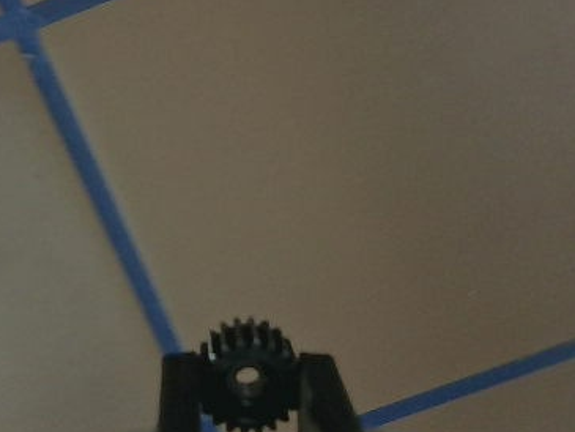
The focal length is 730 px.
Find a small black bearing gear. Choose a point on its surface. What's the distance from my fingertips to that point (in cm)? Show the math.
Where the fingertips would meet: at (247, 401), depth ≈ 16.0 cm
Small black bearing gear: at (251, 377), depth ≈ 15.4 cm
Forward = object depth − fingertip depth = 15.4 − 16.0 = -0.6 cm
Right of the fingertips ≈ 0.0 cm
Down from the fingertips ≈ -0.7 cm
Distance = √(forward² + right² + down²) = √((-0.6)² + 0.0² + (-0.7)²) = 0.9 cm
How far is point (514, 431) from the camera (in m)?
0.373
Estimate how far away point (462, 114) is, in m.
0.322
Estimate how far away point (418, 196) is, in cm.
33.2
